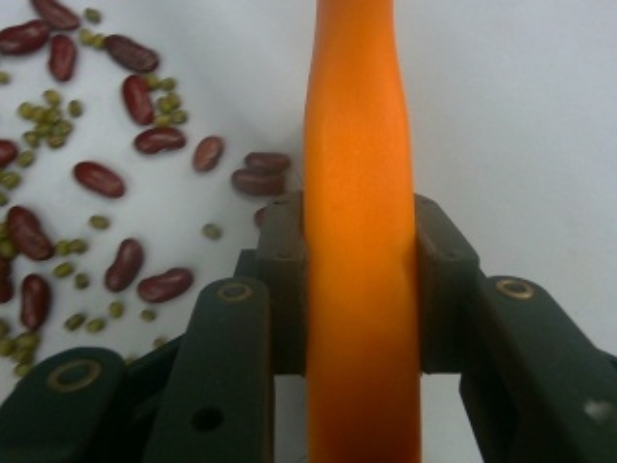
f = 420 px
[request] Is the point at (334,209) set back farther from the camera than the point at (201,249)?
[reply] no
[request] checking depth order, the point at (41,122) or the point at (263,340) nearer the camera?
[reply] the point at (263,340)
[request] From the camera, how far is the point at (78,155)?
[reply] 5.2 in
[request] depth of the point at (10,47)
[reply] 5.1 in
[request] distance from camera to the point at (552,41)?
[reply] 7.1 in
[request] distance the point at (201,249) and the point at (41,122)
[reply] 2.5 in
